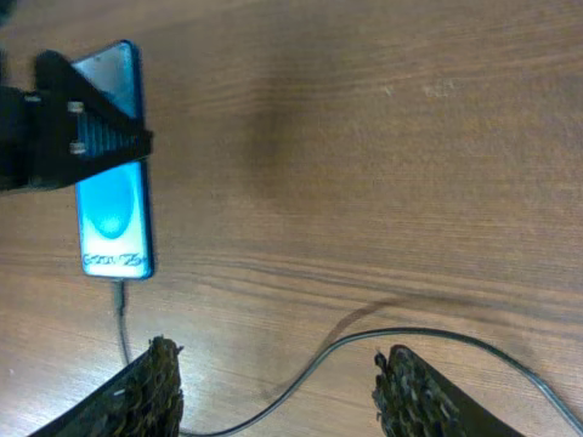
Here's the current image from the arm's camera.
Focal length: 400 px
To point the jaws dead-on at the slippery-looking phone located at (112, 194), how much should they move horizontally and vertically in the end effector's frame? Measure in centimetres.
It's 12.0 cm left and 2.7 cm down in the gripper's frame.

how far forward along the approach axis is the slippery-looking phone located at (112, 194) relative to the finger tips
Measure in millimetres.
It's 179 mm.

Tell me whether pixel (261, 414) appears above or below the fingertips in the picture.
Pixel (261, 414) appears below the fingertips in the picture.

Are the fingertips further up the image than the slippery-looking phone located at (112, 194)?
No.

